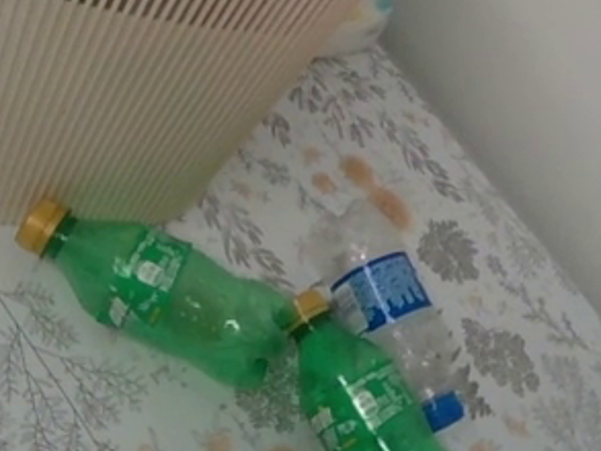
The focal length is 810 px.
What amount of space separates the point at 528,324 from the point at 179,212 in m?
0.294

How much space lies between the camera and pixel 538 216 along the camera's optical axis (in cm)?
75.8

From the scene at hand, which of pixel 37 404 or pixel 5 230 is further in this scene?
pixel 5 230

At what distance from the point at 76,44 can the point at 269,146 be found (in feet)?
0.897

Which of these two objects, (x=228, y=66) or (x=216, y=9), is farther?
(x=228, y=66)

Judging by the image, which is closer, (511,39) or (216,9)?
(216,9)

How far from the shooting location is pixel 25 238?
460 mm

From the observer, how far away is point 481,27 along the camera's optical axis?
0.731 m

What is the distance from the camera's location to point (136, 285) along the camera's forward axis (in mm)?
452

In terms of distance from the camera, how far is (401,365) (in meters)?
0.520

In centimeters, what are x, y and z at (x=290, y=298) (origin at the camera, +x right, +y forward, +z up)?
(-0.5, 51.0, -4.4)

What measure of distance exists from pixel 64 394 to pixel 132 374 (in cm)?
3.9

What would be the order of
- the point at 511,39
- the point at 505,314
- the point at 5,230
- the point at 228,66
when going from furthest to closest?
the point at 511,39 > the point at 505,314 > the point at 5,230 > the point at 228,66

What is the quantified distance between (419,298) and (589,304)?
0.291 meters

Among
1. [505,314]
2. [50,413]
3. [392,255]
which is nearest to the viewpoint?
[50,413]

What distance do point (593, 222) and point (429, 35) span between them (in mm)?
237

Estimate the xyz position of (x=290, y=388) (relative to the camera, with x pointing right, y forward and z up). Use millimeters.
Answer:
(-5, 522, -100)

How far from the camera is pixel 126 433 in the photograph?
466 mm

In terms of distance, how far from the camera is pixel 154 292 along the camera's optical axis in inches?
17.88

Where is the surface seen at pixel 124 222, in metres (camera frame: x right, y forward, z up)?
(-0.100, 0.476, 0.003)

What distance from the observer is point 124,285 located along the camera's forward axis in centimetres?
45.2

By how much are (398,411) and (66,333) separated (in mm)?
194

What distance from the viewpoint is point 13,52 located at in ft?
1.215
